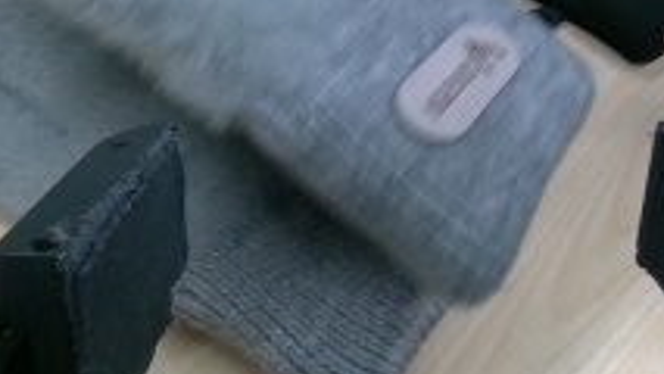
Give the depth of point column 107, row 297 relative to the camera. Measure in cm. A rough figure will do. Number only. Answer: 7
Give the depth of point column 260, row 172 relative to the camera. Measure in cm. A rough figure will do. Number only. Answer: 19
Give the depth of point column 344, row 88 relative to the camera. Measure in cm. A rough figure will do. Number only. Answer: 13
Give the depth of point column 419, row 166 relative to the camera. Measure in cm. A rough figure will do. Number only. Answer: 13
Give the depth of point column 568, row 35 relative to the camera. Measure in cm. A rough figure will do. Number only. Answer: 29
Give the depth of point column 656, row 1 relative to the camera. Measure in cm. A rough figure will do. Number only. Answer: 28
